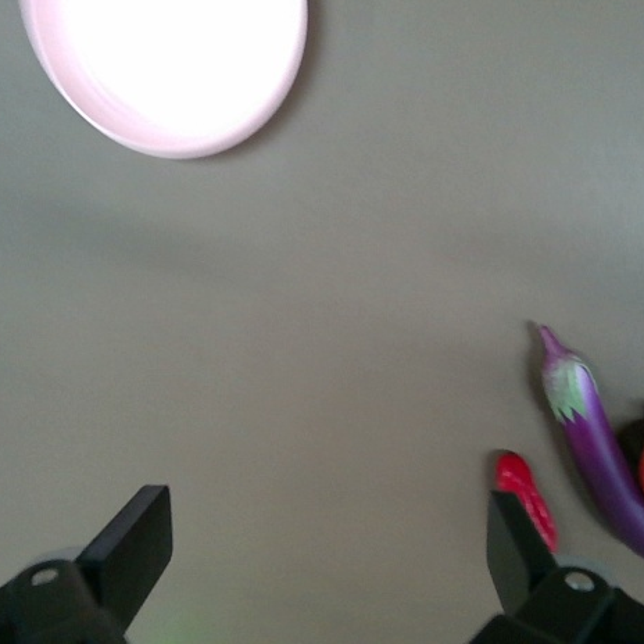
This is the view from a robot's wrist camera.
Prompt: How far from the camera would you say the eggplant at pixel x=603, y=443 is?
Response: about 42.7 cm

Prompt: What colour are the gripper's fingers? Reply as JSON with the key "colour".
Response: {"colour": "black"}

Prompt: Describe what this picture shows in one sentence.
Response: A black two-fingered gripper is over a grey surface that holds a pale pink round dish, a purple eggplant, a red pepper-like object and part of another dark and red item at the right edge.

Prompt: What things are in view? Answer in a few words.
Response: Round dish, eggplant, red pepper-like object, gripper fingers, partly visible dark and red item

